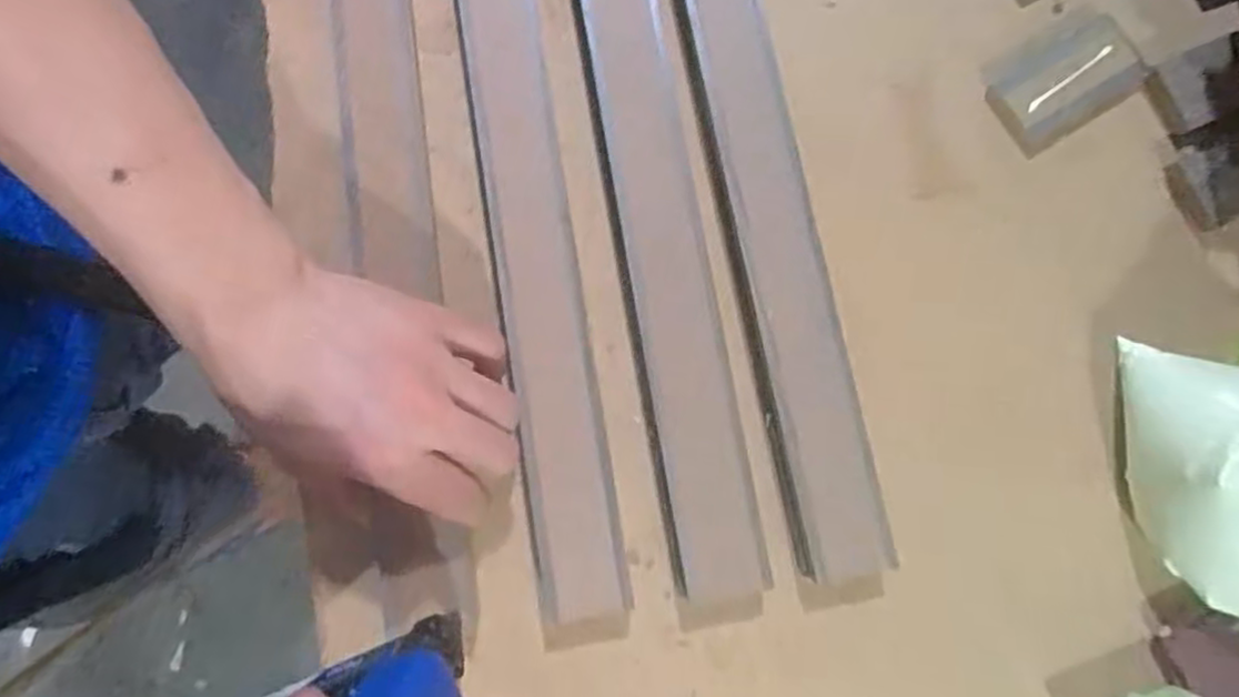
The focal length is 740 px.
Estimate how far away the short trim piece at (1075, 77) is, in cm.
40.9
